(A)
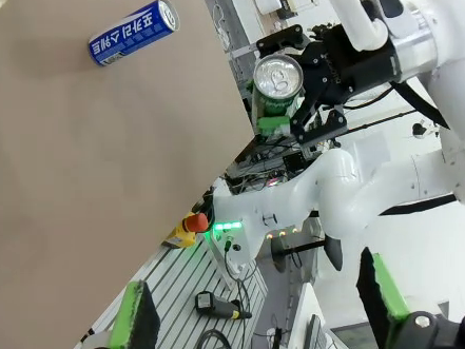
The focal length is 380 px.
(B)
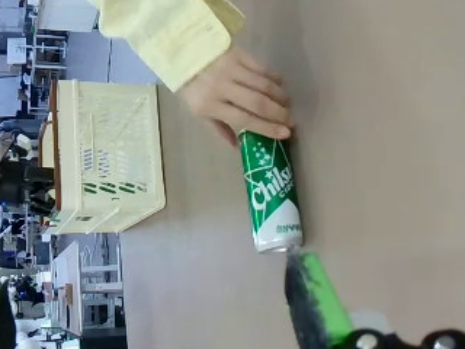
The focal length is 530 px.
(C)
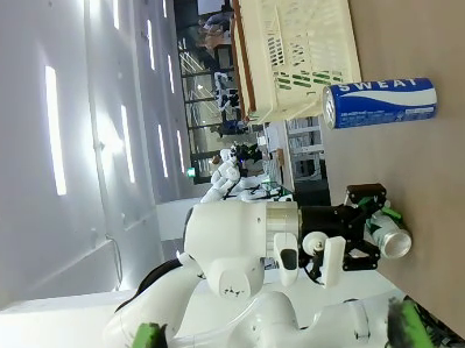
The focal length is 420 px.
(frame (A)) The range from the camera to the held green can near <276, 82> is 39.2 cm.
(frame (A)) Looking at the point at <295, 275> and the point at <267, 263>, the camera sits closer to the point at <267, 263>.
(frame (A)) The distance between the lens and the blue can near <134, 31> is 48.8 cm.
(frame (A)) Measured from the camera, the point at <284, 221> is 94.8 cm away.
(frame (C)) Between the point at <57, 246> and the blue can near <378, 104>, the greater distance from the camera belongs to the point at <57, 246>.
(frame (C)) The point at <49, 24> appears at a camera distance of 321.7 cm.
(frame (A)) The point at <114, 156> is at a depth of 52.1 cm.
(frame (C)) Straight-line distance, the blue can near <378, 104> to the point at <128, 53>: 520.2 cm.
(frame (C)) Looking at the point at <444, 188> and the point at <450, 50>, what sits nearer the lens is the point at <450, 50>.
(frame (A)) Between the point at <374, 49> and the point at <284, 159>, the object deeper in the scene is the point at <284, 159>.
